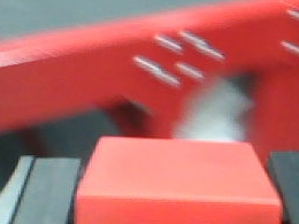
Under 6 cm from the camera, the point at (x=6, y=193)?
no
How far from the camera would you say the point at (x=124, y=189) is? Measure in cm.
Estimated at 9.4 cm.
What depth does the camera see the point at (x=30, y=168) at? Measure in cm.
Depth: 10.4 cm.
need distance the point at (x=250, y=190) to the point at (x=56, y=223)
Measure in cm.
I'd say 3.1 cm.
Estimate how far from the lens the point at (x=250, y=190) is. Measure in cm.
9.6 cm, roughly.
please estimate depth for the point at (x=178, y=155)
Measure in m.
The depth is 0.108 m.
